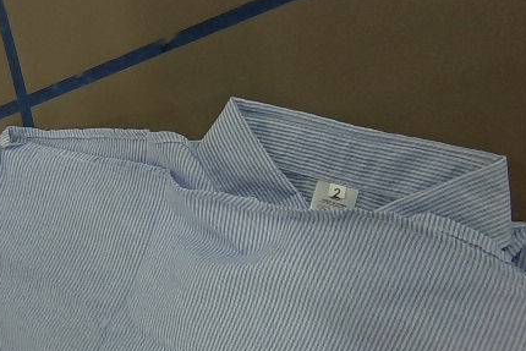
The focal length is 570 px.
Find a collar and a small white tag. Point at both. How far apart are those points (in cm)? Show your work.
Collar: at (259, 143), depth ≈ 35.4 cm
Small white tag: at (329, 195), depth ≈ 34.9 cm
Gap across the image ≈ 5.3 cm
Depth gap = 35.4 - 34.9 = 0.5 cm
Total distance = √(gap across the image² + depth gap²) = √(5.3² + 0.5²) = 5.3 cm
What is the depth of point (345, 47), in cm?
34.3
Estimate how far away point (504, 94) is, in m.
0.313
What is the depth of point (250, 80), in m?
0.366
